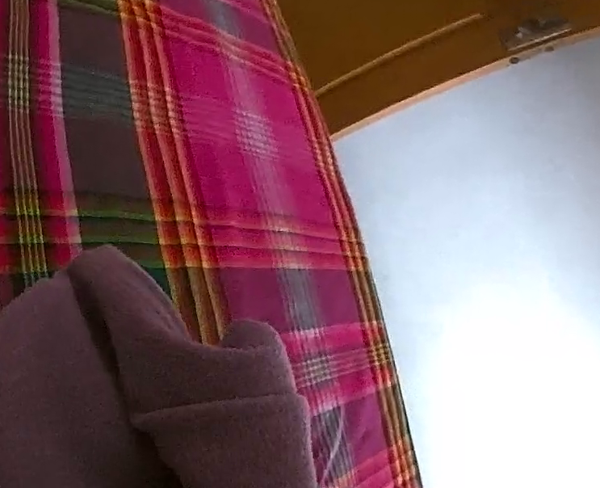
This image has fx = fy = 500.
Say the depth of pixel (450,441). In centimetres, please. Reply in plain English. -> The depth of pixel (450,441) is 136.2 centimetres.
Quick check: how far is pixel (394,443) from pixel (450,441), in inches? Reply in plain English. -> A string stretched from pixel (394,443) to pixel (450,441) would measure 48.3 inches.
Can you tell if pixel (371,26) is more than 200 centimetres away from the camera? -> no
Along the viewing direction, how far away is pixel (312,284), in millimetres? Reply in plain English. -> In camera coordinates, pixel (312,284) has a depth of 279 millimetres.
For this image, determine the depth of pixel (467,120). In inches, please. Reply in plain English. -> The distance from the camera to pixel (467,120) is 55.0 inches.
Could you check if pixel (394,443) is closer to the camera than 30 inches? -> yes
